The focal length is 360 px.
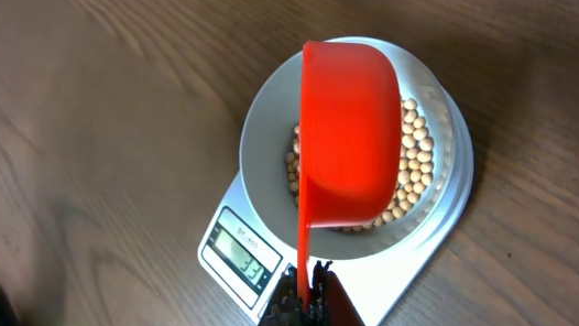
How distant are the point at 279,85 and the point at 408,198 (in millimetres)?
101

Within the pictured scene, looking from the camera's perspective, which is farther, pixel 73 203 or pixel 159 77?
pixel 73 203

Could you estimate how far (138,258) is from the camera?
36.6 cm

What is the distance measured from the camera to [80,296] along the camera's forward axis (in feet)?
1.320

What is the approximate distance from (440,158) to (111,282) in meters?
0.356

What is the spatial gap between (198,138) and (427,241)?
8.92 inches

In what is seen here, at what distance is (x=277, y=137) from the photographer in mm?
233

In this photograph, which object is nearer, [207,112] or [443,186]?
[443,186]

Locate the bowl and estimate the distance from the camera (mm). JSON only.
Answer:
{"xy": [263, 143], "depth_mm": 225}

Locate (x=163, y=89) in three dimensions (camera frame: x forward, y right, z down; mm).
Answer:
(376, -131, -76)

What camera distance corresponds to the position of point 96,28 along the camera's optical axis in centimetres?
44.5

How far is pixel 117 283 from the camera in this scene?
37.6 cm

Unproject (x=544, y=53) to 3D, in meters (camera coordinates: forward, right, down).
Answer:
(0.219, 0.159, -0.068)

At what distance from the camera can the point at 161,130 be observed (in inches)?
14.61

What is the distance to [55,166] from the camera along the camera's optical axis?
45.3 cm

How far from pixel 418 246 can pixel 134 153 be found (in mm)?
306

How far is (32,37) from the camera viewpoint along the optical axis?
1.690 feet

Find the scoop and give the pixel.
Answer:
(348, 133)

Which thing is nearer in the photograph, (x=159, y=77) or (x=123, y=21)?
(x=159, y=77)
